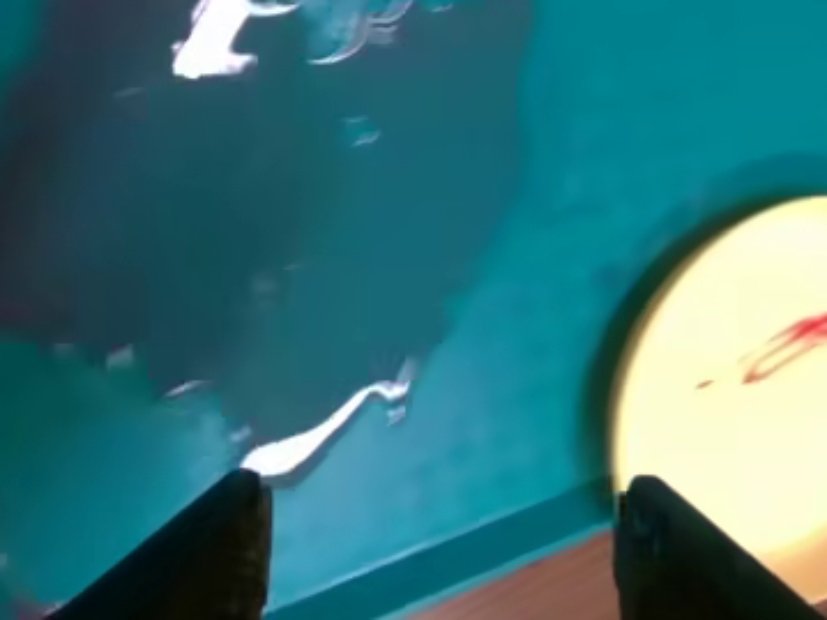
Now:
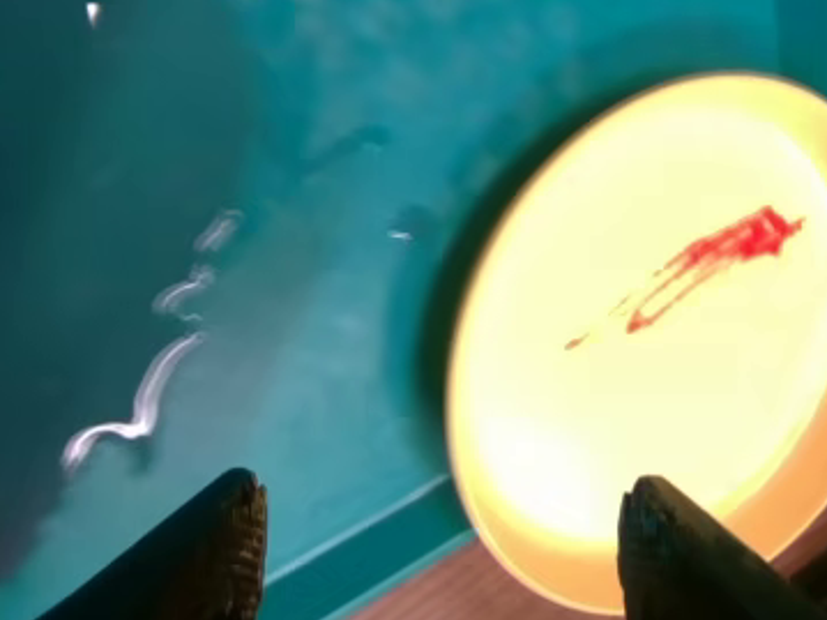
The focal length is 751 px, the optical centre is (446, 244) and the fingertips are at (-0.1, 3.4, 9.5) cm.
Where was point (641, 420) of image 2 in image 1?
[747, 459]
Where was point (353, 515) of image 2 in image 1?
[527, 492]
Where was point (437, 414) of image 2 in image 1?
[600, 423]
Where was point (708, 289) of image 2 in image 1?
[808, 359]
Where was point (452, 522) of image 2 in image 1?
[596, 512]
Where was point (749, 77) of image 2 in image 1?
out of view
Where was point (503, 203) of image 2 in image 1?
[669, 270]
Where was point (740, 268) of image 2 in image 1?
out of view
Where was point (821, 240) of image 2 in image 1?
out of view
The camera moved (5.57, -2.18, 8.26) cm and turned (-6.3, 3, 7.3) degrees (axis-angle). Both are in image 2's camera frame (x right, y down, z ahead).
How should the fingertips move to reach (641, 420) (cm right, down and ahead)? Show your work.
In image 1: (747, 459)
Lens distortion: small
Without the rotation = (747, 459) rotated by (6.3, -3, -7.3) degrees = (715, 333)
Parallax in y = 333 − 420 = -87 px
Pixels from centre = 333 − 244 = 89 px
Depth = (focal length × move down − pixels from centre × move ahead) ÷ parallax = (751 × (-2.18) − 89 × 8.26) ÷ (-87) = (-1637.18 − 735.14) ÷ (-87) = -2372.32 ÷ (-87) = 27.3 cm
Right of the camera = (x − centre x) × depth ÷ focal length = (641 − 446) × 27.3 ÷ 751 = 7.1 cm
Down from the camera = (y − centre y) × depth ÷ focal length = (420 − 244) × 27.3 ÷ 751 = 6.4 cm
Offset = (right, down, depth) − fingertips = (7.1, 6.4, 27.3) − (-0.1, 3.4, 9.5) = (7.2, 3.0, 17.8) cm
Between the fingers? no
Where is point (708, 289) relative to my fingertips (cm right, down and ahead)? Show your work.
In image 1: (808, 359)
Lens distortion: small
Without the rotation = (808, 359) rotated by (6.3, -3, -7.3) degrees = (764, 231)
Parallax in y = 231 − 289 = -58 px
Pixels from centre = 231 − 244 = -13 px
Depth = (focal length × move down − pixels from centre × move ahead) ÷ parallax = (751 × (-2.18) − (-13) × 8.26) ÷ (-58) = (-1637.18 − (-107.38)) ÷ (-58) = -1529.8 ÷ (-58) = 26.4 cm
Right of the camera = (x − centre x) × depth ÷ focal length = (708 − 446) × 26.4 ÷ 751 = 9.2 cm
Down from the camera = (y − centre y) × depth ÷ focal length = (289 − 244) × 26.4 ÷ 751 = 1.6 cm
Offset = (right, down, depth) − fingertips = (9.2, 1.6, 26.4) − (-0.1, 3.4, 9.5) = (9.3, -1.8, 16.9) cm
Between the fingers? no
